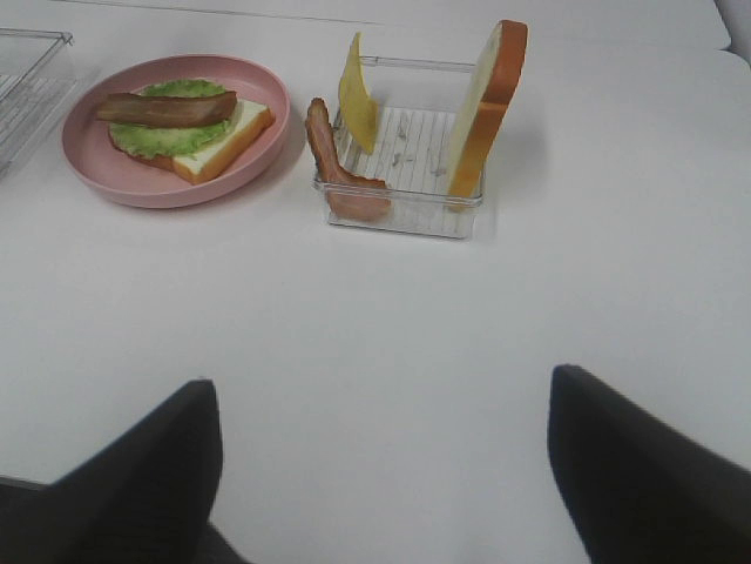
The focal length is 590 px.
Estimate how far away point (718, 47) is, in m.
0.661
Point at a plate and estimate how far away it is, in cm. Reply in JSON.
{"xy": [129, 182], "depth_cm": 51.5}
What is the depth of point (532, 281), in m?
0.449
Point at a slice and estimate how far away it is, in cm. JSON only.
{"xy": [499, 65], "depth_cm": 41.2}
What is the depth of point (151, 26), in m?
0.699
